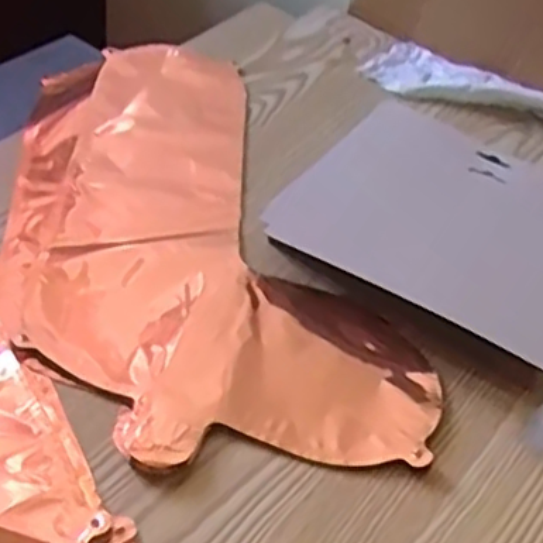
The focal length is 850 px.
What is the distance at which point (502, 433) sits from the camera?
0.499m

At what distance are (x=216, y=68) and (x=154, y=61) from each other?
5.5 cm

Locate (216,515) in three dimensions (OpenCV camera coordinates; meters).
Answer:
(-0.028, 0.125, 0.432)

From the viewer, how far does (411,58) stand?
2.633 feet

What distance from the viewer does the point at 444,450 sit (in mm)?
482

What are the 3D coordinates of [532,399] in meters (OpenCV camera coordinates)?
(0.154, 0.076, 0.518)

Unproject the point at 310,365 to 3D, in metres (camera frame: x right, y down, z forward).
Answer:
(0.023, 0.057, 0.514)

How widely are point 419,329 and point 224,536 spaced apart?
0.199 m

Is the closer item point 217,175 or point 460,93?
point 217,175

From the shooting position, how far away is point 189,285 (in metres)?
0.541

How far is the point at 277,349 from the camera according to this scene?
0.520 meters

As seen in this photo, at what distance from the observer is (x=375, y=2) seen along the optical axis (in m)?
0.833

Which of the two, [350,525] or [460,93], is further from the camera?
[460,93]

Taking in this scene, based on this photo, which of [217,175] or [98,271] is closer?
[98,271]

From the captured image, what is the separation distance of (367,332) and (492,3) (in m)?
0.381

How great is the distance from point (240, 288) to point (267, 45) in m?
0.331

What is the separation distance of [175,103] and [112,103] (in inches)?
2.09

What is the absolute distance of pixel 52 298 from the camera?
1.700 feet

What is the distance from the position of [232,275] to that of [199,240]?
41 mm

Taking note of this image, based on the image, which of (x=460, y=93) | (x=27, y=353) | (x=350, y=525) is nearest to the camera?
(x=350, y=525)

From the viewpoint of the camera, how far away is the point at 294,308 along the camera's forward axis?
21.66 inches

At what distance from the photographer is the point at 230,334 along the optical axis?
518mm

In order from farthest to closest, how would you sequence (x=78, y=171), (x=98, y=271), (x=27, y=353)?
(x=78, y=171)
(x=98, y=271)
(x=27, y=353)
